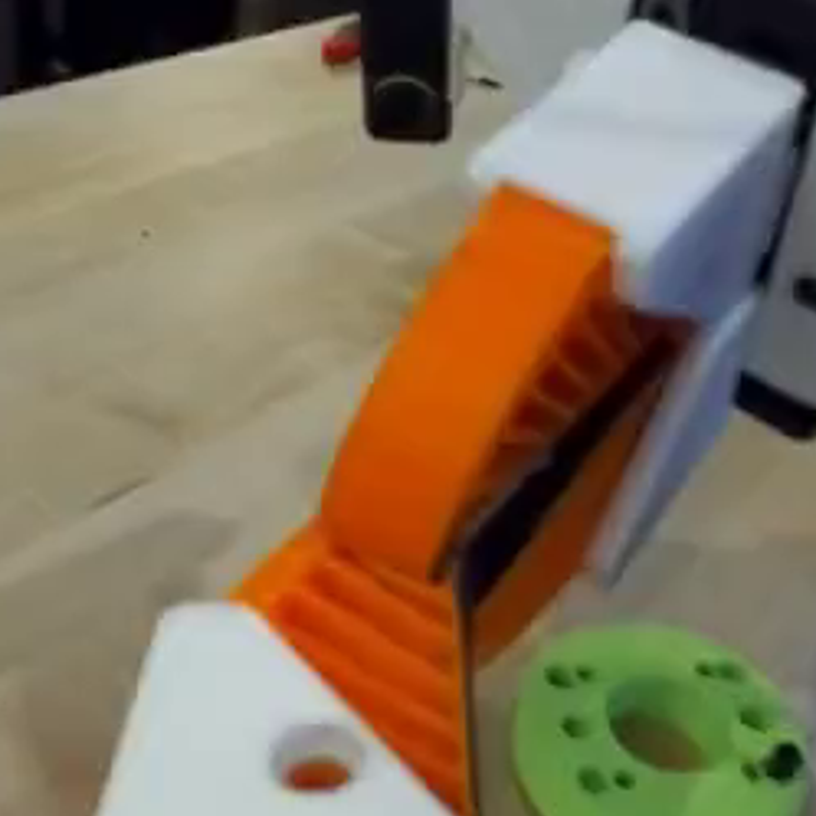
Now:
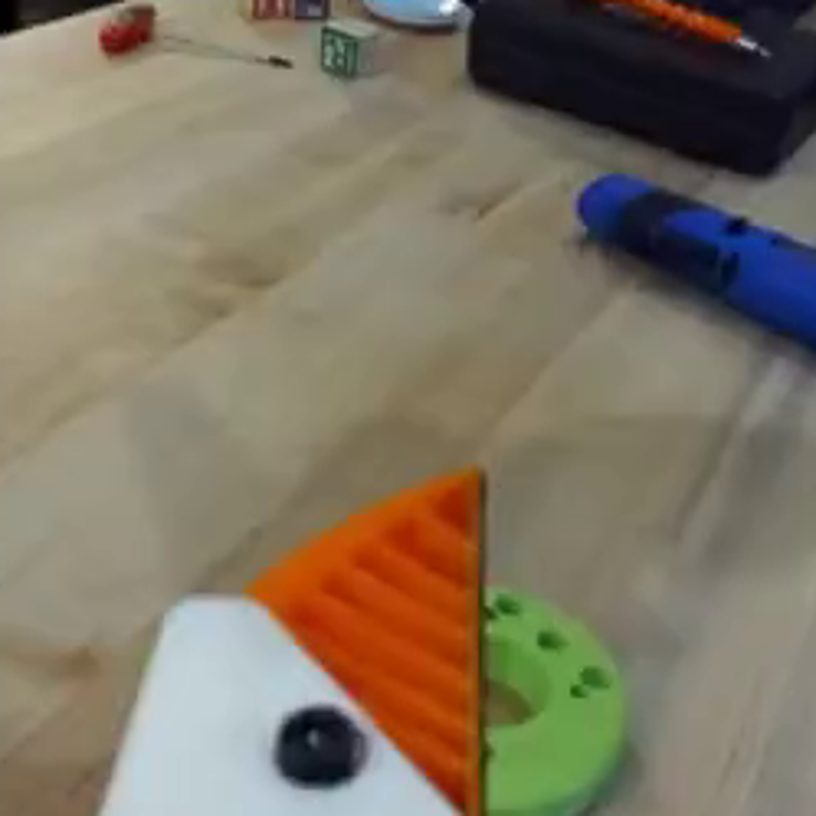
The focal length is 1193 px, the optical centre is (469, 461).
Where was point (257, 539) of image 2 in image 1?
hidden
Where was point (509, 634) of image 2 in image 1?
[677, 654]
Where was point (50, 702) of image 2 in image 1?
hidden
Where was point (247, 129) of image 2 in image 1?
[455, 145]
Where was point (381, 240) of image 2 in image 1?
hidden
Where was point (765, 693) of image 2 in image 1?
out of view
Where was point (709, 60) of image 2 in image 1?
out of view
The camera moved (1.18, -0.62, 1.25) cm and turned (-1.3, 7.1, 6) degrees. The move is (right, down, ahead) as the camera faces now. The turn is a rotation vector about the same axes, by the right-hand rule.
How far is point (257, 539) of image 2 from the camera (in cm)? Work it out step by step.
Match in image 1: hidden, so can't triangulate
Estimated depth ≈ 43.1 cm
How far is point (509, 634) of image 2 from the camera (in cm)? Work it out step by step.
Match in image 1: (677, 654)
Lens distortion: small
Without the rotation = (677, 654) rotated by (1.3, -7.1, -6) degrees = (544, 609)
Parallax in x = 544 − 509 = 35 px
Pixels from centre = 544 − 469 = 75 px
Depth = (focal length × move right − pixels from centre × move ahead) ÷ parallax = (1193 × 1.18 − 75 × 1.25) ÷ 35 = (1407.74 − 93.75) ÷ 35 = 1313.99 ÷ 35 = 37.5 cm
